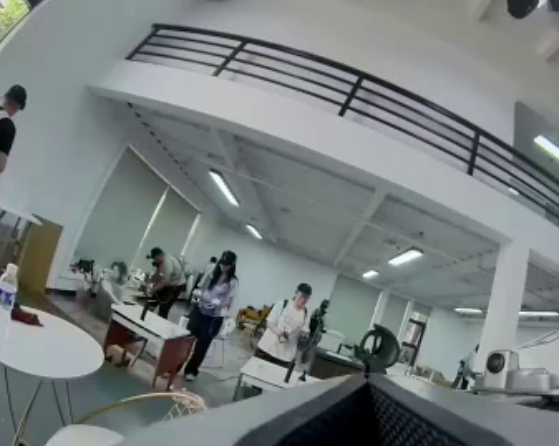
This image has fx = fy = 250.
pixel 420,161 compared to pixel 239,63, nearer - pixel 420,161
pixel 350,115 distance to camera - 2.49 metres
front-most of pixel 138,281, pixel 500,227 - pixel 500,227
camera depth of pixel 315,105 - 2.57 metres
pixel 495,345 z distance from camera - 1.46 metres
